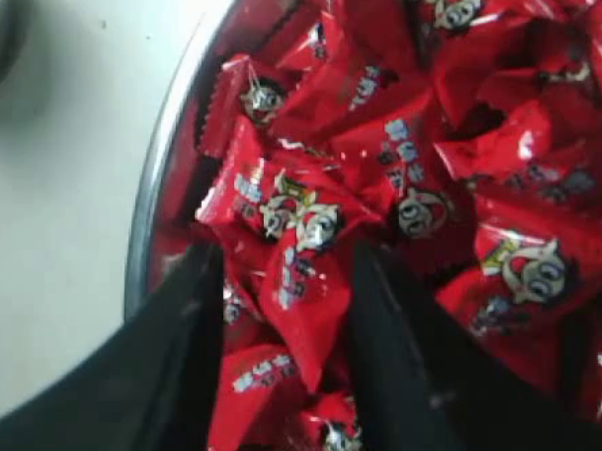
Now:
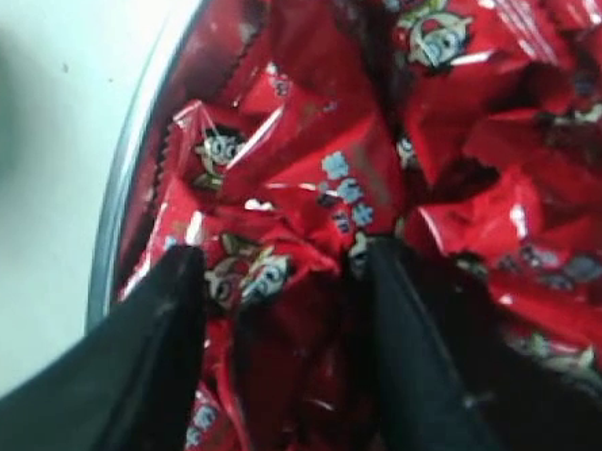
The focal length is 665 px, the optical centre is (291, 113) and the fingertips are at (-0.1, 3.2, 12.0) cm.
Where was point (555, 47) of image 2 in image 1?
[552, 7]
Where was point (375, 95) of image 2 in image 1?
[409, 50]
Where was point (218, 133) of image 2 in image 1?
[260, 84]
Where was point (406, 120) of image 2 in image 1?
[432, 74]
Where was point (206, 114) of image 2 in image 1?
[251, 67]
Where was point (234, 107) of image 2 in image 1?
[274, 64]
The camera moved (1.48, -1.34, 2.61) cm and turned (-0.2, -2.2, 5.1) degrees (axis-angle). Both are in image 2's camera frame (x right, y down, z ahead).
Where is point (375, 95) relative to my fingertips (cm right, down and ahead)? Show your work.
In image 1: (409, 50)
Lens distortion: small
Corrected for the turn = (409, 50) rotated by (0.2, 2.2, -5.1) degrees = (429, 36)
Shift in y = 36 − 95 = -59 px
Pixels from centre = 36 − 113 = -77 px
Depth = (focal length × move down − pixels from centre × move ahead) ÷ shift = (665 × (-1.34) − (-77) × 2.61) ÷ (-59) = (-891.1 − (-200.97)) ÷ (-59) = -690.13 ÷ (-59) = 11.7 cm
Right of the camera = (x − centre x) × depth ÷ focal length = (375 − 291) × 11.7 ÷ 665 = 1.5 cm
Down from the camera = (y − centre y) × depth ÷ focal length = (95 − 113) × 11.7 ÷ 665 = -0.3 cm
Offset = (right, down, depth) − fingertips = (1.5, -0.3, 11.7) − (-0.1, 3.2, 12.0) = (1.6, -3.5, -0.3) cm
Between the fingers? no
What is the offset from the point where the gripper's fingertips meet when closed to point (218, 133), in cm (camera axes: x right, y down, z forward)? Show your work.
In image 1: (260, 84)
Lens distortion: small
Corrected for the turn = (260, 84) rotated by (0.2, 2.2, -5.1) degrees = (283, 83)
Shift in x = 283 − 218 = 65 px
Pixels from centre = 283 − 291 = -8 px
Depth = (focal length × move right − pixels from centre × move ahead) ÷ shift = (665 × 1.48 − (-8) × 2.61) ÷ 65 = (984.2 − (-20.88)) ÷ 65 = 1005.08 ÷ 65 = 15.5 cm
Right of the camera = (x − centre x) × depth ÷ focal length = (218 − 291) × 15.5 ÷ 665 = -1.7 cm
Down from the camera = (y − centre y) × depth ÷ focal length = (133 − 113) × 15.5 ÷ 665 = 0.5 cm
Offset = (right, down, depth) − fingertips = (-1.7, 0.5, 15.5) − (-0.1, 3.2, 12.0) = (-1.6, -2.7, 3.5) cm
Between the fingers? no
